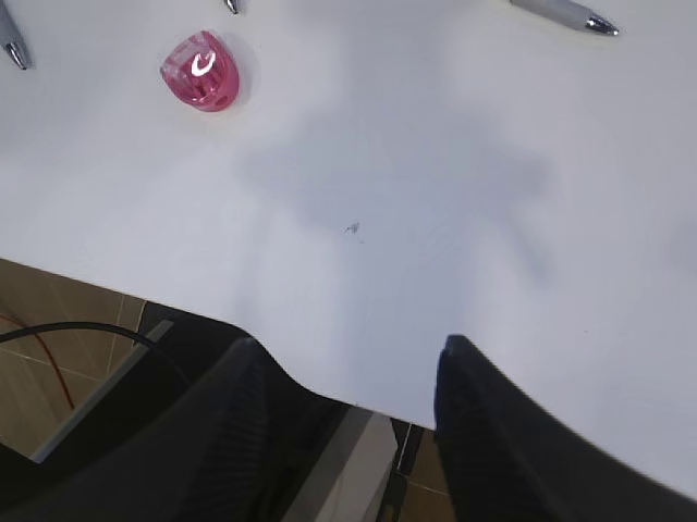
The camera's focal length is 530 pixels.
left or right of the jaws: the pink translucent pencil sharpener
left

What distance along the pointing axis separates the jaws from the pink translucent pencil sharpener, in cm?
20.9

